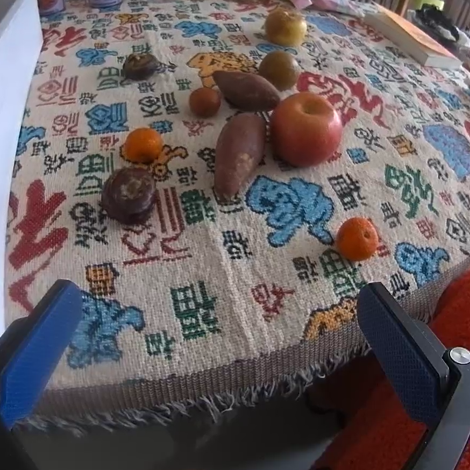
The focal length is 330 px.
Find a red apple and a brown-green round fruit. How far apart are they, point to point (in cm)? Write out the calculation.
Red apple: pixel (306, 129), depth ≈ 26.8 cm
Brown-green round fruit: pixel (278, 70), depth ≈ 36.1 cm
Offset in the image plane ≈ 8.7 cm
Depth offset = 36.1 - 26.8 = 9.3 cm
Straight-line distance = √(offset in the image plane² + depth offset²) = √(8.7² + 9.3²) = 12.7 cm
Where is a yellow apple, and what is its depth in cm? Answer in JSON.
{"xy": [284, 27], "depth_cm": 44.2}
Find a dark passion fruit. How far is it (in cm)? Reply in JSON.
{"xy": [128, 194], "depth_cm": 23.8}
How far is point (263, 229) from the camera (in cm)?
25.2
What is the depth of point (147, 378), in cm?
17.5
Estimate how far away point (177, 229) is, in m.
0.25
